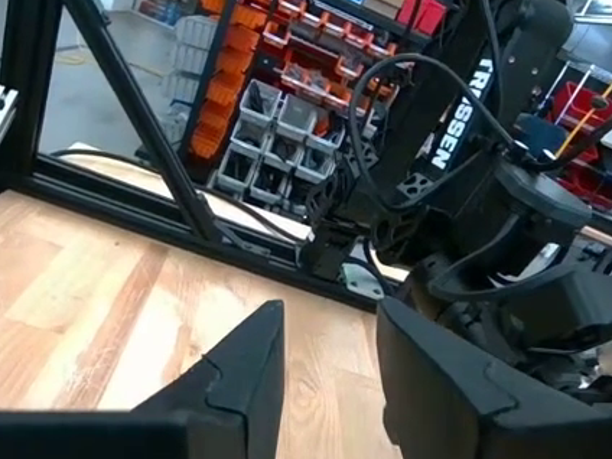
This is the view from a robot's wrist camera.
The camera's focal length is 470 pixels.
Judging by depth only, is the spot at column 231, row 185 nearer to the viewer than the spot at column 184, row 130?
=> Yes.
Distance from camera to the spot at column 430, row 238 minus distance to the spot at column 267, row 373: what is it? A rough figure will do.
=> From the camera, the spot at column 430, row 238 is more distant than the spot at column 267, row 373 by 29 centimetres.
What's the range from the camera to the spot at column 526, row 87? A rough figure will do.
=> Measured from the camera, the spot at column 526, row 87 is 35 centimetres away.
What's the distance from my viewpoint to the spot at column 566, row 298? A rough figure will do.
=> In camera coordinates, the spot at column 566, row 298 has a depth of 25 centimetres.
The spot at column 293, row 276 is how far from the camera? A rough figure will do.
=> The depth of the spot at column 293, row 276 is 54 centimetres.
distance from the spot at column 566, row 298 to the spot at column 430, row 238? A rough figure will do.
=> Straight-line distance, the spot at column 566, row 298 to the spot at column 430, row 238: 12 centimetres.
